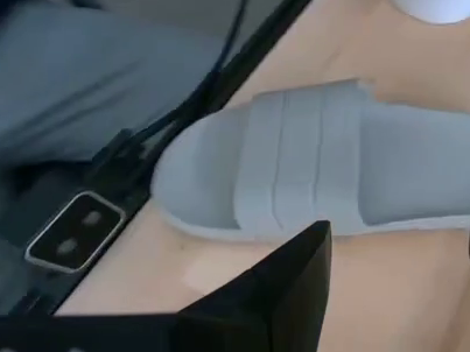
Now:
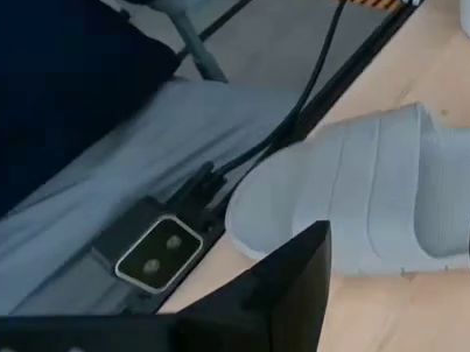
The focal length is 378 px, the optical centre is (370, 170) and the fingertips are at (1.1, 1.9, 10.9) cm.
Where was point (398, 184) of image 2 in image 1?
[344, 162]
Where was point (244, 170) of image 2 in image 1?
[163, 135]
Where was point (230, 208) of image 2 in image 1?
[156, 179]
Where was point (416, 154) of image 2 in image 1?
[358, 130]
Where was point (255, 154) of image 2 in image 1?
[177, 117]
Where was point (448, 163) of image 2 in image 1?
[380, 136]
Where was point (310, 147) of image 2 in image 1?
[244, 116]
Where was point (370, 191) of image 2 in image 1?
[317, 167]
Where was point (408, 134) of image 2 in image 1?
[350, 111]
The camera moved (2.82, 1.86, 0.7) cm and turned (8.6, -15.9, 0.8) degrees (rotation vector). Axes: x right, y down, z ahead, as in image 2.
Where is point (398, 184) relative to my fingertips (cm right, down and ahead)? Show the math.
In image 1: (344, 162)
Lens distortion: small
Corrected for the turn = (344, 162) rotated by (-8.6, 15.9, -0.8) degrees = (451, 219)
Shift in x = 451 - 398 = 53 px
Pixels from centre = 451 - 370 = 81 px
Depth = (focal length * move right - pixels from centre * move ahead) / shift = (378 * 2.82 - 81 * 0.7) / 53 = (1065.96 - 56.7) / 53 = 1009.26 / 53 = 19.0 cm
Right of the camera = (x - centre x) * depth / focal length = (398 - 370) * 19.0 / 378 = 1.4 cm
Down from the camera = (y - centre y) * depth / focal length = (184 - 170) * 19.0 / 378 = 0.7 cm
Offset = (right, down, depth) - fingertips = (1.4, 0.7, 19.0) - (1.1, 1.9, 10.9) = (0.3, -1.2, 8.1) cm
Would closing now pinch that exact spot? no
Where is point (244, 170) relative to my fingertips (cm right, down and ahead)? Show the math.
In image 1: (163, 135)
Lens distortion: small
Corrected for the turn = (163, 135) rotated by (-8.6, 15.9, -0.8) degrees = (284, 195)
Shift in x = 284 - 244 = 40 px
Pixels from centre = 284 - 370 = -86 px
Depth = (focal length * move right - pixels from centre * move ahead) / shift = (378 * 2.82 - (-86) * 0.7) / 40 = (1065.96 - (-60.2)) / 40 = 1126.16 / 40 = 28.2 cm
Right of the camera = (x - centre x) * depth / focal length = (244 - 370) * 28.2 / 378 = -9.4 cm
Down from the camera = (y - centre y) * depth / focal length = (170 - 170) * 28.2 / 378 = 0.0 cm
Offset = (right, down, depth) - fingertips = (-9.4, 0.0, 28.2) - (1.1, 1.9, 10.9) = (-10.5, -1.9, 17.3) cm
Would closing now pinch that exact spot? no
